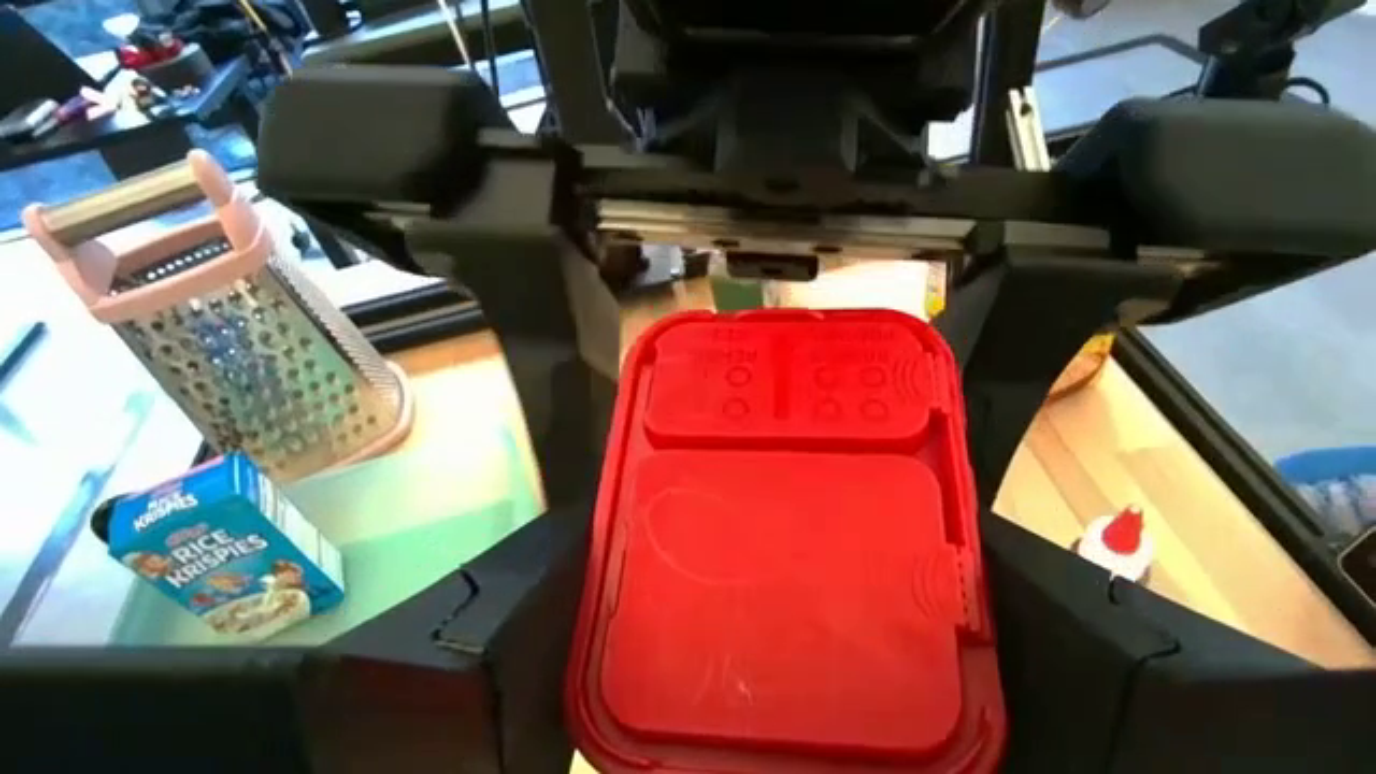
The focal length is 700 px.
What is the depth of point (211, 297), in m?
0.462
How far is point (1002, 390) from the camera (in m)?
0.125
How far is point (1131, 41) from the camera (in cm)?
269.7
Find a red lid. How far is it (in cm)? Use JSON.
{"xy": [785, 635], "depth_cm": 7.6}
